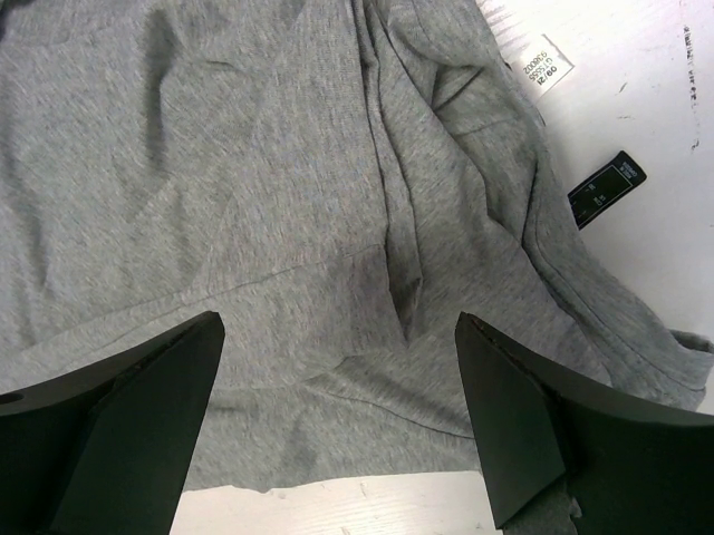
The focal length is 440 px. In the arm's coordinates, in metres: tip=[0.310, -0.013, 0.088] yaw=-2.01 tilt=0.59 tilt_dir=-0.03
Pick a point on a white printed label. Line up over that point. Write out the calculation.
White printed label: pixel (543, 69)
Going straight down, the gripper lands at: (378, 267)
Error right in the picture ~ 0.063 m
Error up in the picture ~ 0.085 m
Picture right, in the arm's axes = (cos(yaw), sin(yaw)) = (cos(-2.01), sin(-2.01)) = (-0.425, -0.905)
Picture up, in the arm's axes = (-sin(yaw), cos(yaw)) = (0.905, -0.425)
Move = error right * picture right + error up * picture up = 0.063 * (-0.425, -0.905) + 0.085 * (0.905, -0.425) = (0.050, -0.093) m
Goal = tip + move = (0.310, -0.013) + (0.050, -0.093) = (0.360, -0.106) m
Distance to move = sqrt(0.050**2 + (-0.093)**2) = 0.106 m
Lined up to begin with (within 0.02 m)? 0.106 >= 0.02, so no
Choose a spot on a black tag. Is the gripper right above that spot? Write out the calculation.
Black tag: pixel (608, 187)
Going straight down, the gripper lands at: (378, 267)
Error right in the picture ~ 0.094 m
Error up in the picture ~ 0.039 m
Picture right, in the arm's axes = (cos(yaw), sin(yaw)) = (cos(-2.01), sin(-2.01)) = (-0.425, -0.905)
Picture up, in the arm's axes = (-sin(yaw), cos(yaw)) = (0.905, -0.425)
Move = error right * picture right + error up * picture up = 0.094 * (-0.425, -0.905) + 0.039 * (0.905, -0.425) = (-0.005, -0.102) m
Goal = tip + move = (0.310, -0.013) + (-0.005, -0.102) = (0.305, -0.115) m
Distance to move = sqrt((-0.005)**2 + (-0.102)**2) = 0.102 m
Lined up (within 0.02 m)? 0.102 >= 0.02, so no
